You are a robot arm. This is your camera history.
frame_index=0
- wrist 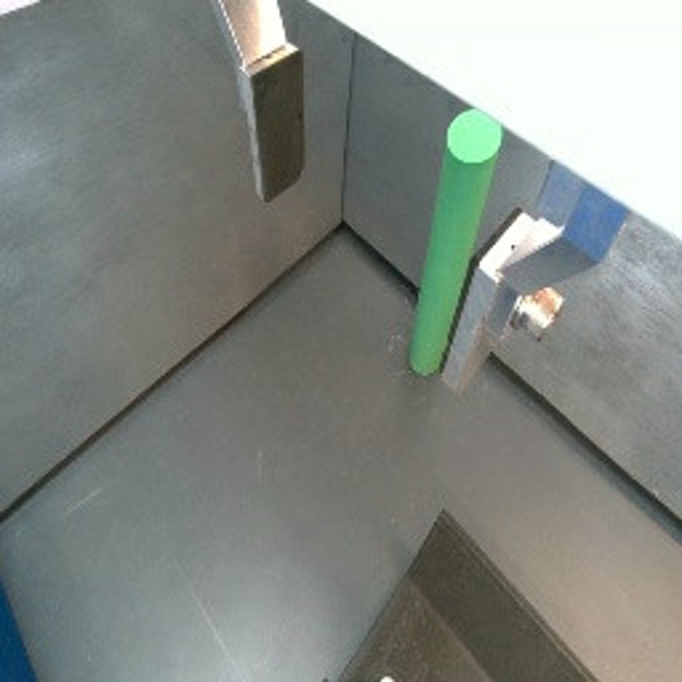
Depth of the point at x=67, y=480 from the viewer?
29.6 cm
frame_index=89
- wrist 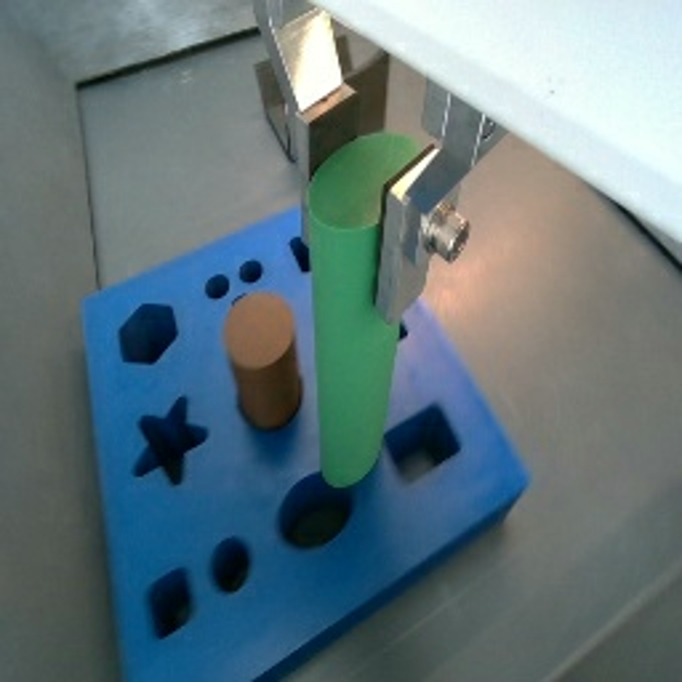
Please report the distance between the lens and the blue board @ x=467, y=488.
24.2 cm
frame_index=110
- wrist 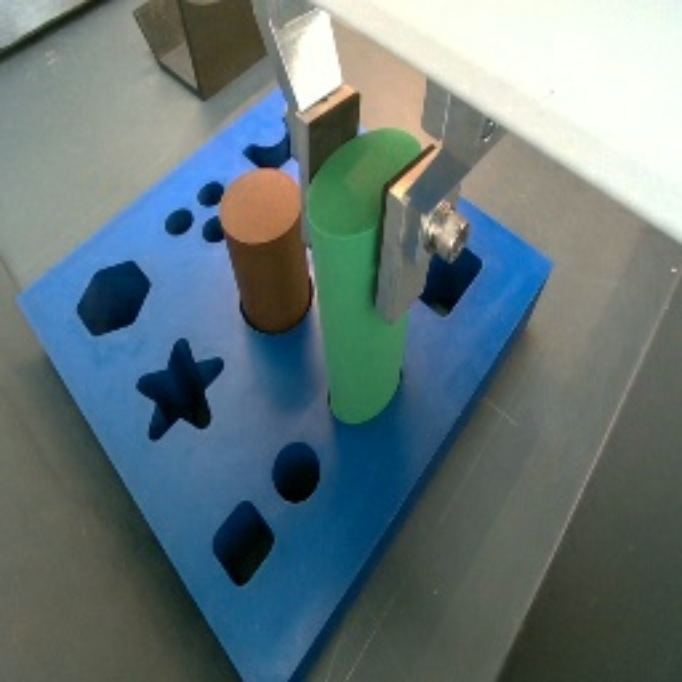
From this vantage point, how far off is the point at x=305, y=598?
17.4 cm
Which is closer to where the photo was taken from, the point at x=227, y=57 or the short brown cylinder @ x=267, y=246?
the short brown cylinder @ x=267, y=246
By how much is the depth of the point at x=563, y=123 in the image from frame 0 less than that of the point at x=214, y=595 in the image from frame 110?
10.6 cm
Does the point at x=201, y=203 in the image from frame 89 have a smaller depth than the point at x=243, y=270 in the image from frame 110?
nope
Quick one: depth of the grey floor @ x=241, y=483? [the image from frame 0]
29.6 cm
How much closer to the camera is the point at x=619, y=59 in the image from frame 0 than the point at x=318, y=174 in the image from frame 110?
6.7 cm
